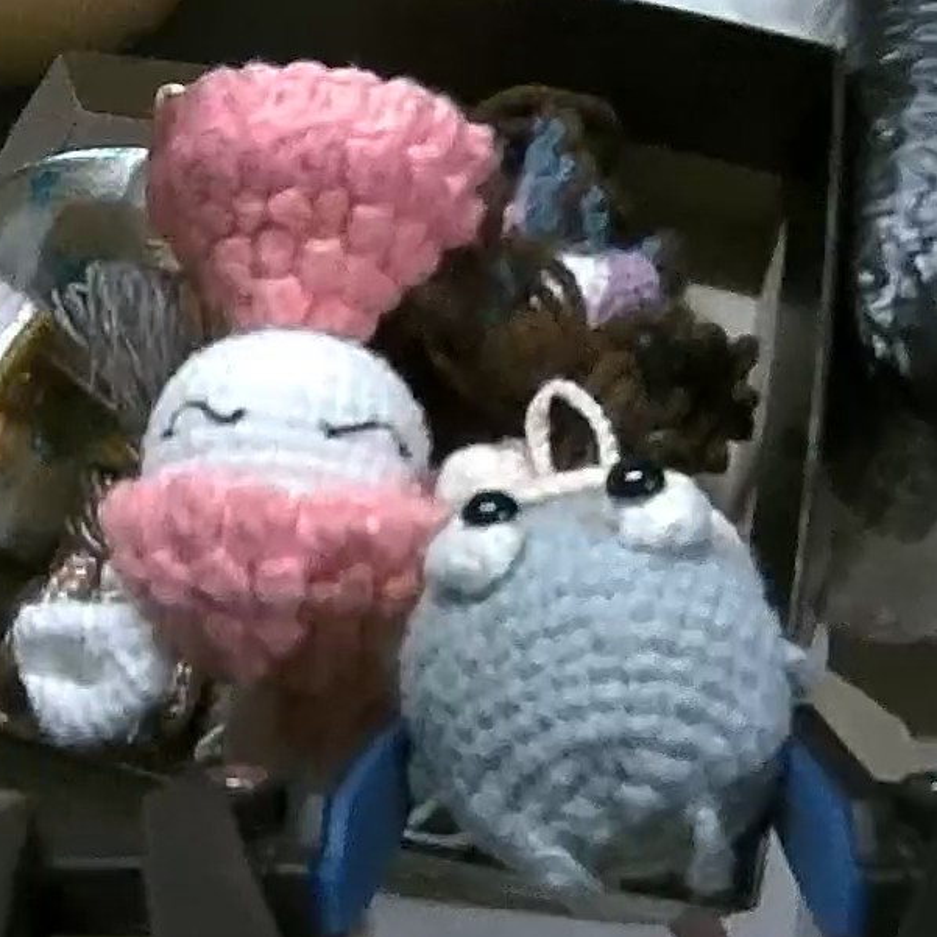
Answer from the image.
- Quick check: the grey crochet toy wider than 99 millimetres? Write 1 for yes and 0 for no.
- 0
- What's the depth to the grey crochet toy? A rough figure will do.
- 116 millimetres
